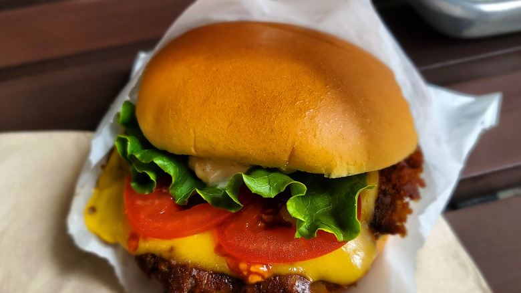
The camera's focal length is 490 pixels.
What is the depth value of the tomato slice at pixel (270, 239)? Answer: The depth is 7.2 inches.
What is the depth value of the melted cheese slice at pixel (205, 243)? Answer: The depth is 7.4 inches.
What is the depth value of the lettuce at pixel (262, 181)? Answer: The depth is 6.8 inches.
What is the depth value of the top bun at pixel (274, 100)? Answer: The depth is 6.8 inches.
